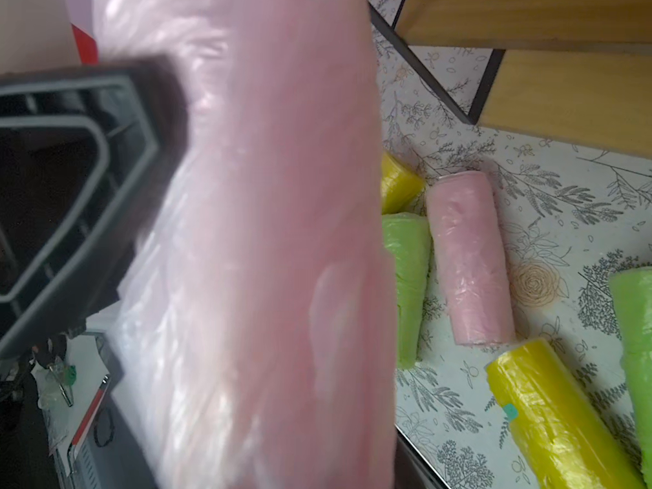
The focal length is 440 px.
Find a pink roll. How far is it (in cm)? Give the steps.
Pixel: (468, 248)
Edge pixels: (456, 174), (483, 344)
Apparent size = sqrt((483 - 456)^2 + (344 - 174)^2) = 172 px
Real size: about 14.2 cm
Distance from the camera = focal length * real size / apparent size = 440 * 14.2 / 172 = 36.3 cm
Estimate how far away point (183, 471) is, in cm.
6.9
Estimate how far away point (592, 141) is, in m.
0.371
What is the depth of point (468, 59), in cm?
47.1
